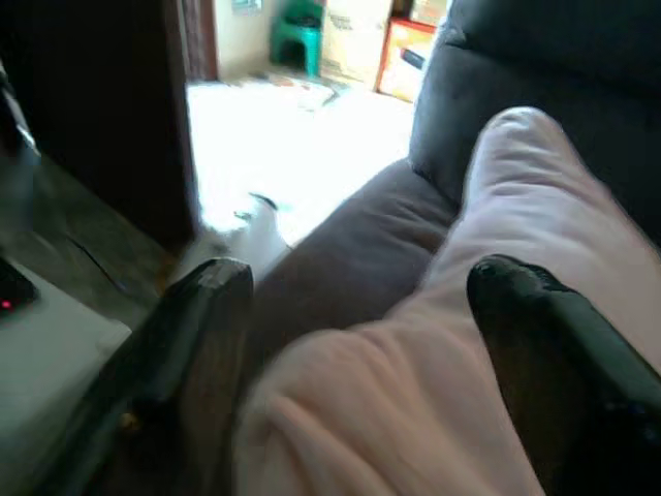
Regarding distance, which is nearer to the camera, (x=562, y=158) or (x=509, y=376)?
(x=509, y=376)

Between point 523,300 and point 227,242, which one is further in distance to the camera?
point 227,242

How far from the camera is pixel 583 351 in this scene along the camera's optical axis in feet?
0.207

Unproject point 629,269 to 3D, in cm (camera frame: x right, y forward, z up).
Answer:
(18.5, 25.6, -1.5)

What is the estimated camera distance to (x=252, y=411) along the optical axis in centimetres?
14.2

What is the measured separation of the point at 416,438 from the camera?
0.138 meters

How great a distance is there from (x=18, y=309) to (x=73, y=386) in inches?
6.61

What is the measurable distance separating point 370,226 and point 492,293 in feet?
1.353

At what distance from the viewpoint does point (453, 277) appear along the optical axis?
246mm

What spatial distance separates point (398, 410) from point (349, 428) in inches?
0.82

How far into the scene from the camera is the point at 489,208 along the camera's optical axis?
30.1 centimetres

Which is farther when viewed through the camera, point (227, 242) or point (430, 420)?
point (227, 242)

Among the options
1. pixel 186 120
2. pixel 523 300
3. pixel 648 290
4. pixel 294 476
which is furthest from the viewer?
pixel 186 120

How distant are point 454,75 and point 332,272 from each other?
0.331 meters

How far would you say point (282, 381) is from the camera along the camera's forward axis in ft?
0.481

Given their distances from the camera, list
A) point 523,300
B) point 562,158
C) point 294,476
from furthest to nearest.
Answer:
point 562,158
point 294,476
point 523,300

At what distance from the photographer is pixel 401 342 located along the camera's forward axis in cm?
18.2

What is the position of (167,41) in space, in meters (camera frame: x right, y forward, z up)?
(-0.321, 0.805, 0.396)

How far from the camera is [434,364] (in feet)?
0.563

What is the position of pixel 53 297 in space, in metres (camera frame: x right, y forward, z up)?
(-0.436, 0.644, -0.081)

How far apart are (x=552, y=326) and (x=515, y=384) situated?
0.020 metres

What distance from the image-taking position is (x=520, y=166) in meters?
0.325
